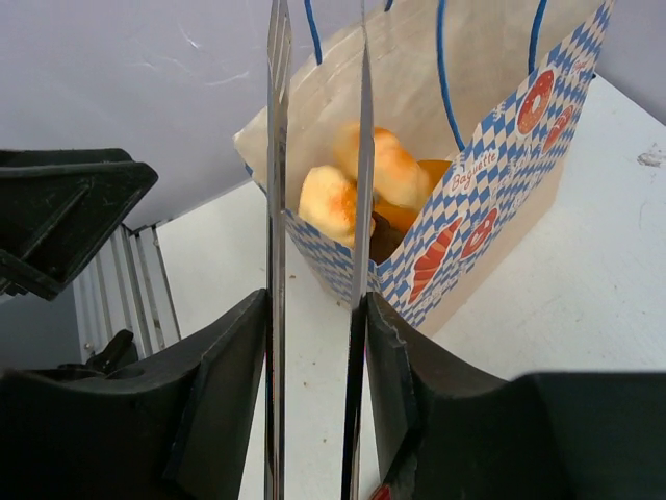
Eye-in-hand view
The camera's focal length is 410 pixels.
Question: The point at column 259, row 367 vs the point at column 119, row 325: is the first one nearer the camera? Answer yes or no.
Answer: Yes.

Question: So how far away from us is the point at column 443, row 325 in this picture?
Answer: 473 mm.

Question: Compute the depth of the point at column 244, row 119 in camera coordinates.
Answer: 586 mm.

